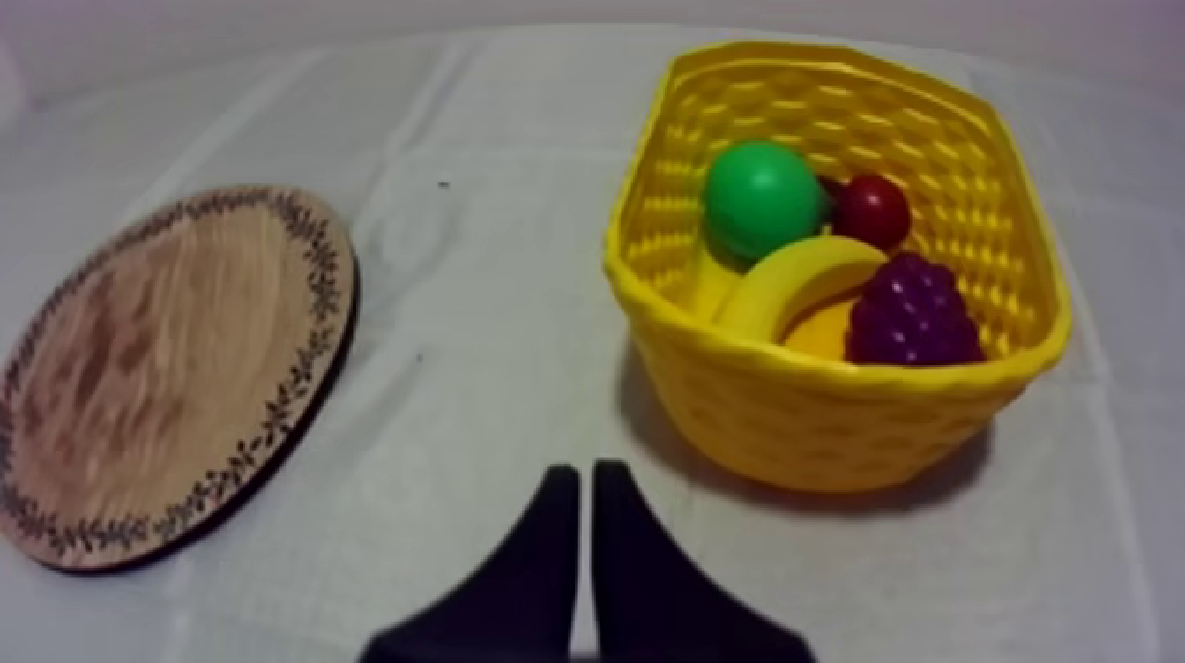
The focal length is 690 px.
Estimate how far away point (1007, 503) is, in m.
0.268
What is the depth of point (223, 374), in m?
0.343
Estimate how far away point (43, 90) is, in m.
0.677
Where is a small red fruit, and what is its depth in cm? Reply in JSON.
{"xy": [870, 205], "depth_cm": 34.8}
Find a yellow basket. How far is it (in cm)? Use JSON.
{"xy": [812, 422], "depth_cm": 22.4}
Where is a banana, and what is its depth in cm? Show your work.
Position in the image: (820, 265)
Endpoints: (776, 252), (811, 305)
Apparent size = sqrt((811 - 776)^2 + (305 - 252)^2) = 64 px
Real size: about 3.2 cm
Depth = focal length * real size / apparent size = 690 * 3.2 / 64 = 34.5 cm
